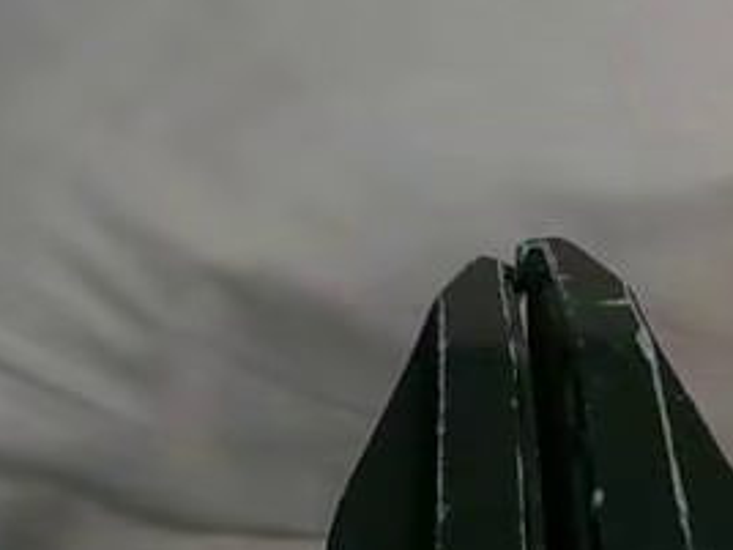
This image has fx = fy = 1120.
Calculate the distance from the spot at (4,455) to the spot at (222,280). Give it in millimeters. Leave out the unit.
78
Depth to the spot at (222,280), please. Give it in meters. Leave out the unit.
0.290
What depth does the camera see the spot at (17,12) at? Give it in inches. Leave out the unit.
12.9
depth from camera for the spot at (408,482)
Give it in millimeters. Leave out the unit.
80
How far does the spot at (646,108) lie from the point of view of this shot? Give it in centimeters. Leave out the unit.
29.3
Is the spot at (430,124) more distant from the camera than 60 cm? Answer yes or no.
no
